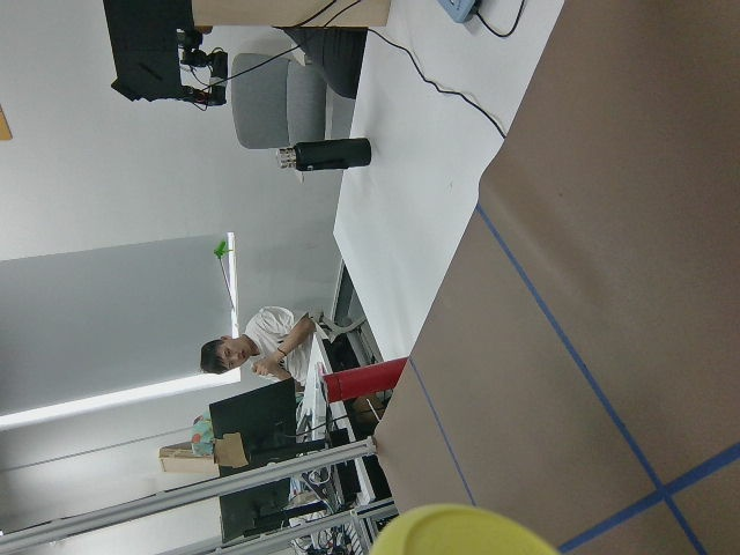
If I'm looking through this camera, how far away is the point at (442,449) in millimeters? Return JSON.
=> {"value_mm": 949}
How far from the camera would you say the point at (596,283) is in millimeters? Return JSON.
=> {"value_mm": 542}
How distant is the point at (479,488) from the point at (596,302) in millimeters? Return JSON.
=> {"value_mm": 432}
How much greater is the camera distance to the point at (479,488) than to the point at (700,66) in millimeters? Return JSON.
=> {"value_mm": 438}
